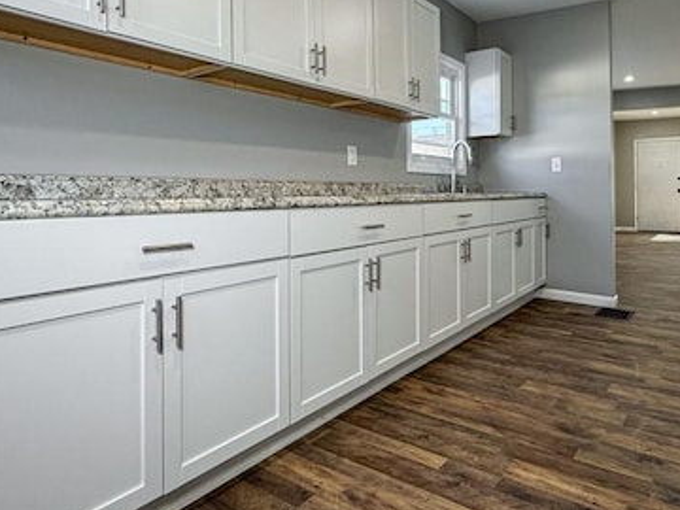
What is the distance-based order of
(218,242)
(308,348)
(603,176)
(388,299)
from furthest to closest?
(603,176), (388,299), (308,348), (218,242)

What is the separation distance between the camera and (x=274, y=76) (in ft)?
6.60

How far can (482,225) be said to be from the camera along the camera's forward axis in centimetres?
291

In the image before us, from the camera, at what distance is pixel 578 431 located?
187 cm

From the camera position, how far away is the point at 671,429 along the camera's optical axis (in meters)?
1.82

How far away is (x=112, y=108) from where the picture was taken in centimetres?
181

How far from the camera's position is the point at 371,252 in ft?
6.81

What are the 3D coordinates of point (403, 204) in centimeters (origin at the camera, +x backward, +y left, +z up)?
(-225, -31, 25)

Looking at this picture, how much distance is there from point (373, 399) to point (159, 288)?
1.23 m

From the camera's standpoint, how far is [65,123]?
1.71 metres

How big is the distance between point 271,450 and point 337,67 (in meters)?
1.63

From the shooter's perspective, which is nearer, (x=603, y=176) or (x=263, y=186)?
(x=263, y=186)

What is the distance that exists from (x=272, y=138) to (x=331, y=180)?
1.56ft

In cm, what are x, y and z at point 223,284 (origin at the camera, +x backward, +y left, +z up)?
(-154, 33, -7)

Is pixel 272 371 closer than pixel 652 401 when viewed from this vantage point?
Yes

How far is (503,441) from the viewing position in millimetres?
1848

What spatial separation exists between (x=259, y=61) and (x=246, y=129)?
402 mm

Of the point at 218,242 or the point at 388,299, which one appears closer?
the point at 218,242

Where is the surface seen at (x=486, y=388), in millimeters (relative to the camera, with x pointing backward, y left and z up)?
(-2320, -709, -612)

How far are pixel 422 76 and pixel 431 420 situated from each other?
1.92 metres

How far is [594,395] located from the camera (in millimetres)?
2161

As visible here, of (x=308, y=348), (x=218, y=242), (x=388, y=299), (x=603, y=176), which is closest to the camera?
(x=218, y=242)

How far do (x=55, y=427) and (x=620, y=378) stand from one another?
228cm
